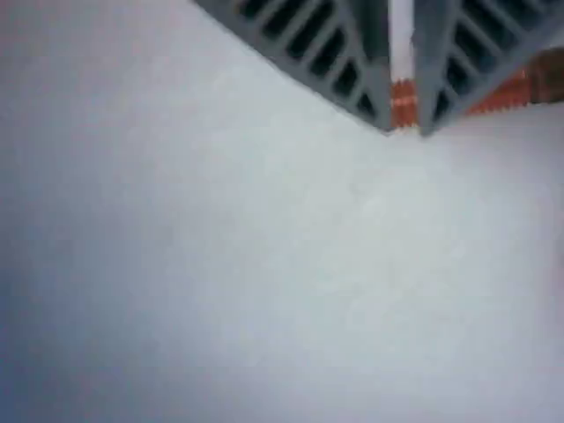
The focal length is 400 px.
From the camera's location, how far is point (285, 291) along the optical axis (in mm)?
176

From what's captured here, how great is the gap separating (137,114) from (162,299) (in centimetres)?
10.4

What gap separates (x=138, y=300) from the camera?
0.576 feet

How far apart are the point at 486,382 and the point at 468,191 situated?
0.085 metres

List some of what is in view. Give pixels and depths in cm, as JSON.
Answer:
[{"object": "copper bolt", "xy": [401, 99], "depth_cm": 17.6}]

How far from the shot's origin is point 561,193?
0.191 meters

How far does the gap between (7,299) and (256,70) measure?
168 mm

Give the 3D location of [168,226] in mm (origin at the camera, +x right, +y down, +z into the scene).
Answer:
(-54, 7, 190)

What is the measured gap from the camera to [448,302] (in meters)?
0.171

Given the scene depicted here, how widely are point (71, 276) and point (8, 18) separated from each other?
7.05 inches

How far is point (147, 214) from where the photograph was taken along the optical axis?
19.3 cm

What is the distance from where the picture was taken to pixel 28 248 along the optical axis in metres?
0.187

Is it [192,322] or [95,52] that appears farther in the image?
[95,52]

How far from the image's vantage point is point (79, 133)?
0.214 metres

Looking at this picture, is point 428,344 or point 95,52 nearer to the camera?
point 428,344

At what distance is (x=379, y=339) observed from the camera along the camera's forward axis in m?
0.166

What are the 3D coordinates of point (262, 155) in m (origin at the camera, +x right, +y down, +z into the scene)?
(-0.010, -0.029, 0.205)
